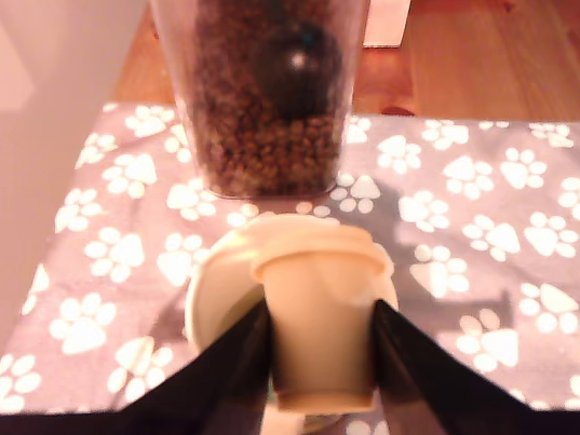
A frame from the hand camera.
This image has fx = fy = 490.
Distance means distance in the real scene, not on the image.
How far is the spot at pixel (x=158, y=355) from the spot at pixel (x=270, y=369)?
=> 15.6cm
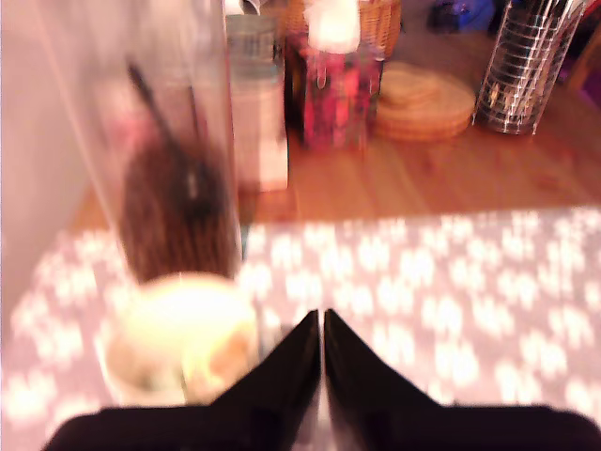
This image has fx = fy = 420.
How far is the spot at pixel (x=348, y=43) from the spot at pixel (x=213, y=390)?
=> 41.9cm
